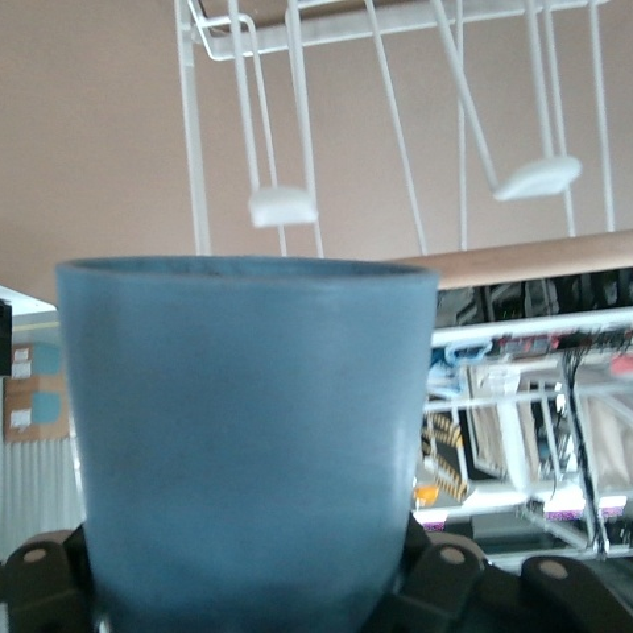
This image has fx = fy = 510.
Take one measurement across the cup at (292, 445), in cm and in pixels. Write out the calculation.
Actual span: about 6.8 cm
Edges: (78, 445), (418, 445)
Span in pixels = 418 - 78 = 340 px
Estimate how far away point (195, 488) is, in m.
0.087
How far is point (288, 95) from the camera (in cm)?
36.1
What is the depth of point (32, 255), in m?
0.623
